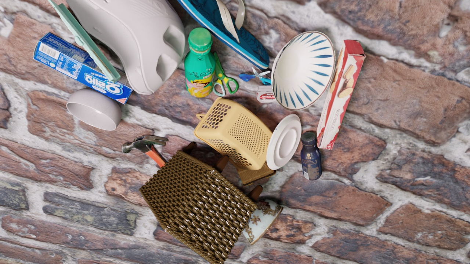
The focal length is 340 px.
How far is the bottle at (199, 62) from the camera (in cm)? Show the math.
Endpoints: (199, 27), (199, 97)
Physical span: about 15.0 cm
Apparent span = 97 - 27 = 70 px
Distance = focal length * physical span / apparent span = 340 * 15.0 / 70 = 72.9 cm
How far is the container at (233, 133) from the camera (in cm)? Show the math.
Endpoints: (197, 114), (265, 163)
Physical span: about 22.0 cm
Apparent span = sqrt((265 - 197)^2 + (163 - 114)^2) = 84 px
Distance = focal length * physical span / apparent span = 340 * 22.0 / 84 = 89.0 cm
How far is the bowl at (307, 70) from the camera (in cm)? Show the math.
Endpoints: (303, 32), (303, 109)
Physical span: about 17.1 cm
Apparent span = 109 - 32 = 77 px
Distance = focal length * physical span / apparent span = 340 * 17.1 / 77 = 75.5 cm
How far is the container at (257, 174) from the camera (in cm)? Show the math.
Endpoints: (242, 183), (275, 170)
Physical span: about 10.7 cm
Apparent span = sqrt((275 - 242)^2 + (183 - 170)^2) = 35 px
Distance = focal length * physical span / apparent span = 340 * 10.7 / 35 = 103.9 cm
